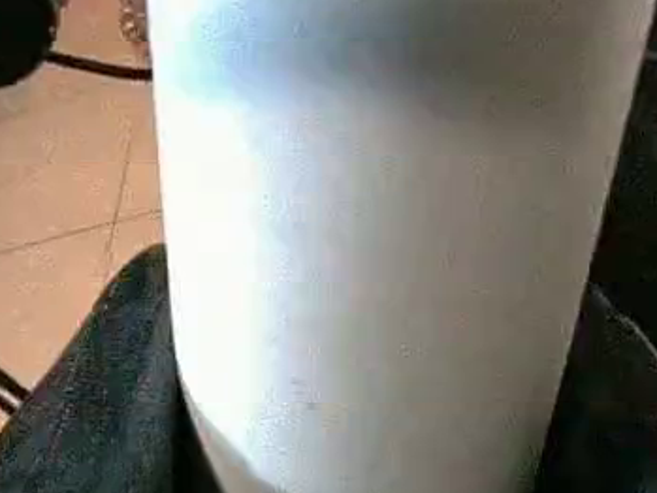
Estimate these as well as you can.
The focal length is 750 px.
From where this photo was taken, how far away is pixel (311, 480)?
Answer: 6.9 cm
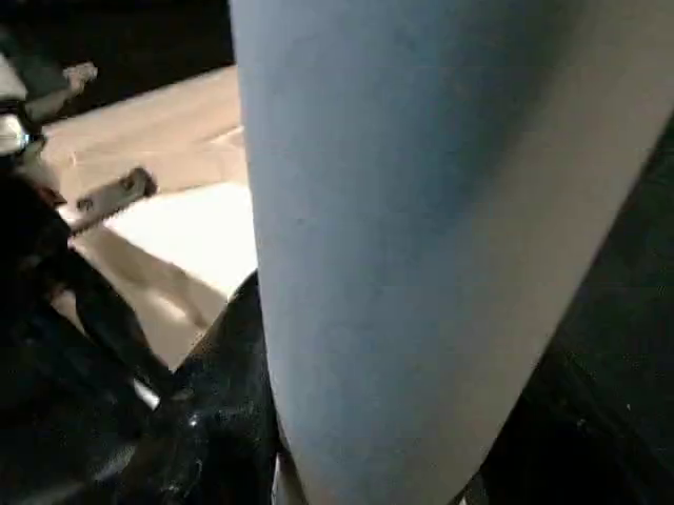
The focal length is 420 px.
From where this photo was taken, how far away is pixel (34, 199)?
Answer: 16.6 cm
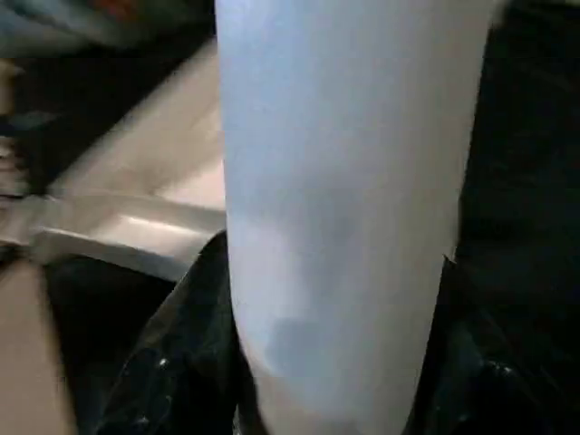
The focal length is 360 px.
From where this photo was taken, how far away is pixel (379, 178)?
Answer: 5.3 cm
